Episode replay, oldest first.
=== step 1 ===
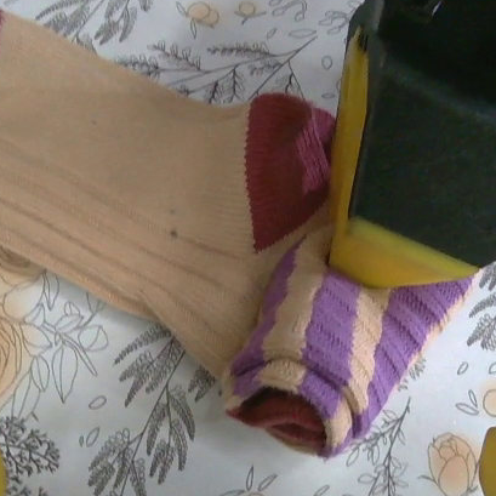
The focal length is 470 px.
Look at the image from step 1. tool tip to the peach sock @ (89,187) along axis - 0.088 metres.
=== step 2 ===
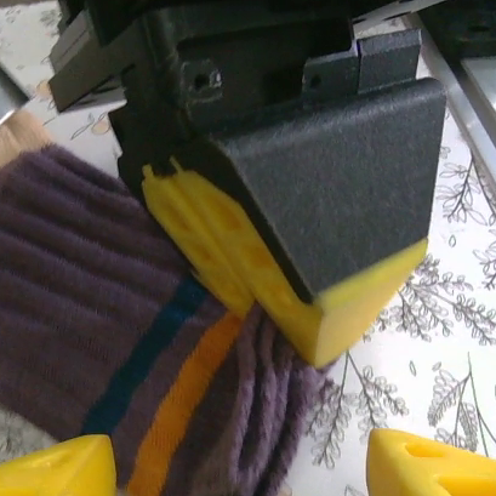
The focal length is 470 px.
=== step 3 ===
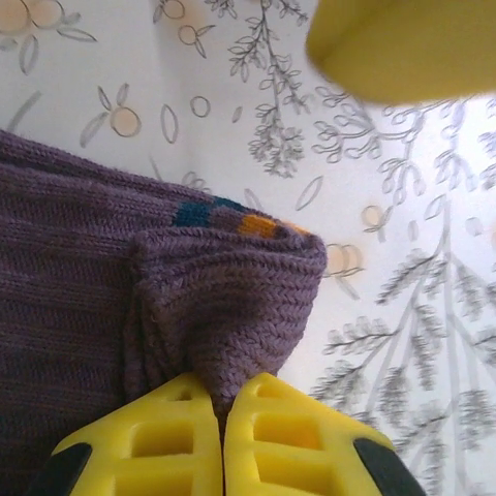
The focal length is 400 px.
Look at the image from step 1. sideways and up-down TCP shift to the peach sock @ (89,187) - Left 0.049 metres / up 0.032 metres.
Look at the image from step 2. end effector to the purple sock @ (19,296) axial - 0.071 metres.
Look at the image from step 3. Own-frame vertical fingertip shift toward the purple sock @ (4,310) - Up.
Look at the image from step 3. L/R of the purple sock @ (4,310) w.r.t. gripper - Left.
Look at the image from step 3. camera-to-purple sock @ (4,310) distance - 0.091 metres.
